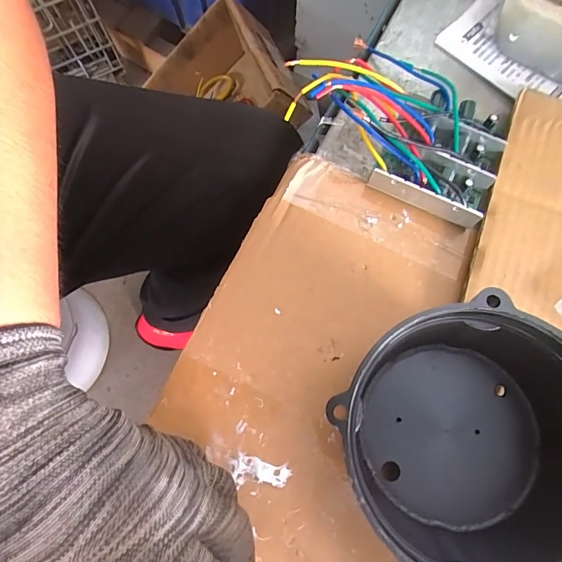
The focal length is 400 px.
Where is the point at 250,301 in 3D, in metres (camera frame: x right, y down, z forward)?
(-0.022, 0.014, 0.280)

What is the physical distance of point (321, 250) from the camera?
0.290m

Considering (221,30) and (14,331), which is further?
(221,30)

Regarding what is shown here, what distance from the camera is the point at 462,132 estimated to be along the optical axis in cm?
30.2

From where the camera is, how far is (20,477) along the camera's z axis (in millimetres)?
155

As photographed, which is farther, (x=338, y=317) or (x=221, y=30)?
(x=221, y=30)

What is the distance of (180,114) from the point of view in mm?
389

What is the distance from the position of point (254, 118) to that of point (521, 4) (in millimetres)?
222

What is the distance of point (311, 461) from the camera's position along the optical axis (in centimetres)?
25.7

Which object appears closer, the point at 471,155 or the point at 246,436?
the point at 246,436

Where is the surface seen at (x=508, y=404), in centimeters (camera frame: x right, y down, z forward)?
(14.0, 7.6, 24.5)

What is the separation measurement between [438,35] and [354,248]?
0.714ft

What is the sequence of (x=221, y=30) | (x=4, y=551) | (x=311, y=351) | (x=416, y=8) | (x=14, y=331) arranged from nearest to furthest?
(x=4, y=551)
(x=14, y=331)
(x=311, y=351)
(x=416, y=8)
(x=221, y=30)

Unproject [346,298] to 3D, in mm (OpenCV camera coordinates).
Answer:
(47, 12, 281)

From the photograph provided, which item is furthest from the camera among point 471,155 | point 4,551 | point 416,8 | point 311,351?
point 416,8

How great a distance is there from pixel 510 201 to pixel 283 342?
0.644 feet

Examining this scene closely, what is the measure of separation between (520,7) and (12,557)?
0.428 metres

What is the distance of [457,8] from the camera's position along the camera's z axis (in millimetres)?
359

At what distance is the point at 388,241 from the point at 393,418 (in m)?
0.125

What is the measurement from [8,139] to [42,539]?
0.185 metres

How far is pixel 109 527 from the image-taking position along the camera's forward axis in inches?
6.17

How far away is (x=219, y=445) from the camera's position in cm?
25.6

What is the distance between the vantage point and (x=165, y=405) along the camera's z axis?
0.855ft
